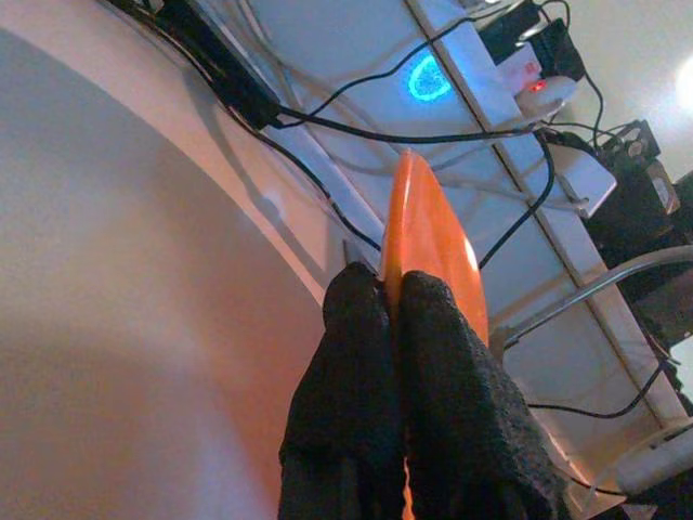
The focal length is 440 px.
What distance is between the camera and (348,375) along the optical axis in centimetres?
6.4

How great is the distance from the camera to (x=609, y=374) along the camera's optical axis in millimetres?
661

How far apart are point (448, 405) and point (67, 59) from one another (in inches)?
9.42

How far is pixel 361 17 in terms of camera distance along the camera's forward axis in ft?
1.372

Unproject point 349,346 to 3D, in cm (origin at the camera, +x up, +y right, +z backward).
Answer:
(-1.2, 0.0, -6.9)

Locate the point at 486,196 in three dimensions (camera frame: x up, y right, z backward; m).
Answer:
(0.084, 0.167, -0.521)

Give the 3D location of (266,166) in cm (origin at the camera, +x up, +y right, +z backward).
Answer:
(8.8, -7.0, -38.3)

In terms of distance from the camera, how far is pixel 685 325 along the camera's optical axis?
0.665 meters

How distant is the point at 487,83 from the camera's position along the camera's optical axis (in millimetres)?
447

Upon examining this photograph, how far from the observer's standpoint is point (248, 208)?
0.292 meters

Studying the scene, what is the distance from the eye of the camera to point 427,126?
47.2 cm

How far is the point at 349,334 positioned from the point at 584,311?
62.8 centimetres

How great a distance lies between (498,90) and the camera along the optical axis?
0.450m

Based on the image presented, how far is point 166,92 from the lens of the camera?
0.944 ft

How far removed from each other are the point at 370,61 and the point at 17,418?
1.396 feet

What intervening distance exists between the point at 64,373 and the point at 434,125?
43.4 centimetres

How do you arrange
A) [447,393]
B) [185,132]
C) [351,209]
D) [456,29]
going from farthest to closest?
[351,209]
[456,29]
[185,132]
[447,393]

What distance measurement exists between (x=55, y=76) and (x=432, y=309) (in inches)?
8.05

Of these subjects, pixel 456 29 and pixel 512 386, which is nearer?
pixel 512 386

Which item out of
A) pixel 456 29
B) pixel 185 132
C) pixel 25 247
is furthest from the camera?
pixel 456 29

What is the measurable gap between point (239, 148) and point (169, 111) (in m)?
0.079

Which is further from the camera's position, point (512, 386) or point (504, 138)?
point (504, 138)

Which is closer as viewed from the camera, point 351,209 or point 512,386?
point 512,386
